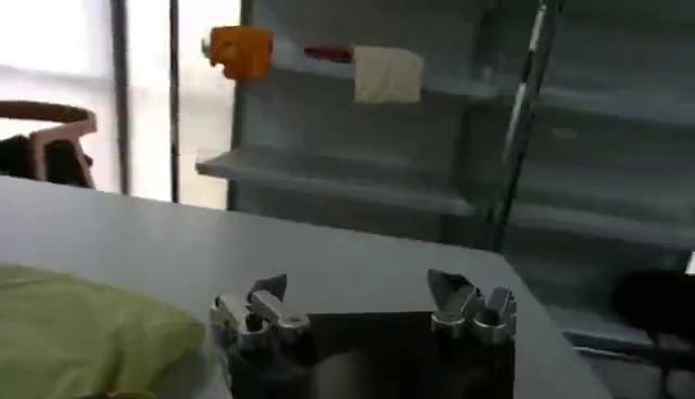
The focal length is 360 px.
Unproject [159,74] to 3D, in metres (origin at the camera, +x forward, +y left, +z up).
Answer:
(1.747, 0.943, 0.648)

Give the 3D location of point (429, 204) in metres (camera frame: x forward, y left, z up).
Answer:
(1.154, -0.249, 0.007)

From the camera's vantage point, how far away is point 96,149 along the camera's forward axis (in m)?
1.907

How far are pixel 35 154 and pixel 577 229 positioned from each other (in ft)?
6.375

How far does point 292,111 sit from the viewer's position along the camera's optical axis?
4.896 feet

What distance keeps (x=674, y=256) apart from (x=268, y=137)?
1.661 m

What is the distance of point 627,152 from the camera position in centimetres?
133.6

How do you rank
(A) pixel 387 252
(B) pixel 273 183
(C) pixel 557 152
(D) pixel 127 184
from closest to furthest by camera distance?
(A) pixel 387 252 < (B) pixel 273 183 < (C) pixel 557 152 < (D) pixel 127 184

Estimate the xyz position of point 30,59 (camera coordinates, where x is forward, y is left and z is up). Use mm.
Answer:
(1828, 1645, 756)

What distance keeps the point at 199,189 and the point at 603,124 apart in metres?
1.820

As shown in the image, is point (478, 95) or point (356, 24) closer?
point (478, 95)

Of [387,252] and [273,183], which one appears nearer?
[387,252]

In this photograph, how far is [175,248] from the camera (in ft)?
1.601

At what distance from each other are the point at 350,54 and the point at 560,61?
0.722 m

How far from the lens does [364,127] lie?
1480 millimetres

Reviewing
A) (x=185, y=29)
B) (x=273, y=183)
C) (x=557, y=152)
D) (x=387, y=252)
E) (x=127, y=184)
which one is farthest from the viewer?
(x=127, y=184)

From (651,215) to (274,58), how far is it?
148.3 cm

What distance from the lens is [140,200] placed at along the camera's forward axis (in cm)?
65.0

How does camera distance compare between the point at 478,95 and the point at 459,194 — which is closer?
the point at 478,95

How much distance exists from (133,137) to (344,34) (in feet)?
4.053

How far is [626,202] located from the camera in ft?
4.561

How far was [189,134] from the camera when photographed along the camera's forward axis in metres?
1.805

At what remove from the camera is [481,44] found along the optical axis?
1.348m
